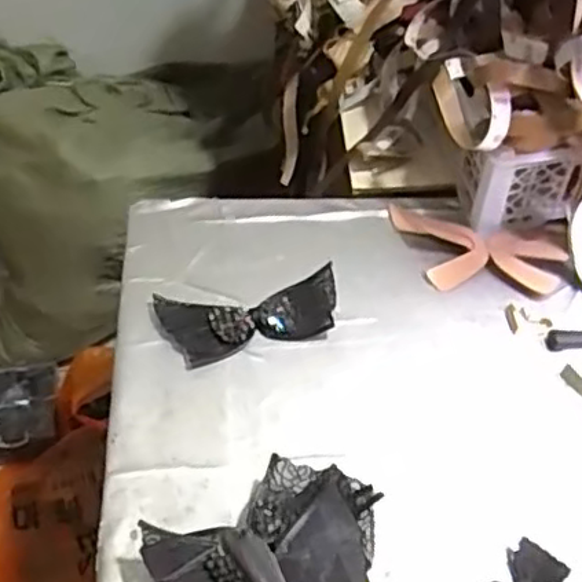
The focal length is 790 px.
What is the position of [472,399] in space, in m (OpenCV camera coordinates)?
(0.190, 0.114, 0.832)

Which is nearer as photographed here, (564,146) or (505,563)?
(505,563)

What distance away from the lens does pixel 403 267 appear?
944mm

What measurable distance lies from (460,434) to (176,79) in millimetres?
1315

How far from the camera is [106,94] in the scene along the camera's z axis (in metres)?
1.643

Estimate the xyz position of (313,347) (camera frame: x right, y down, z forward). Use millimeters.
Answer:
(24, 62, 861)

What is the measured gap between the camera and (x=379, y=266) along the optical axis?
3.087 feet

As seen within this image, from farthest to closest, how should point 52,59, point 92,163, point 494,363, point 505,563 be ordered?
1. point 52,59
2. point 92,163
3. point 494,363
4. point 505,563

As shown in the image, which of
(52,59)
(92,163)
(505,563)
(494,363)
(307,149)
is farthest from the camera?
(52,59)

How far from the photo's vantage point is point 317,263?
927mm

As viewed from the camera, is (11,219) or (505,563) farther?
(11,219)

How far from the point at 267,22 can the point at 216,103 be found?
0.244 meters

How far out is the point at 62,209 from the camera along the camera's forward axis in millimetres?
1466

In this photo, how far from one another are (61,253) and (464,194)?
0.806 meters

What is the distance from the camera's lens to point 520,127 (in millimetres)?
864

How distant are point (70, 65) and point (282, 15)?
756 millimetres

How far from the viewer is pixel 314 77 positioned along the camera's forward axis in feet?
3.878

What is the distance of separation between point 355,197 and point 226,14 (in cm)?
96.2

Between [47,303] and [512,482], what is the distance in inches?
41.40

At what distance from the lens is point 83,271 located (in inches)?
58.38

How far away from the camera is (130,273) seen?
0.912 m

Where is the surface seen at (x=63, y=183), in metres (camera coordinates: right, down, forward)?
(-0.422, -0.199, 1.453)

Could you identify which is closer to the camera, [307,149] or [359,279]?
[359,279]
